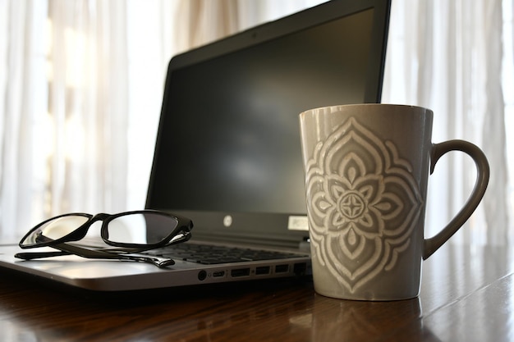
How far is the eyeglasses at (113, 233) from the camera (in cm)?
51.9
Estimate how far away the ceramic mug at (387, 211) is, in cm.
41.9
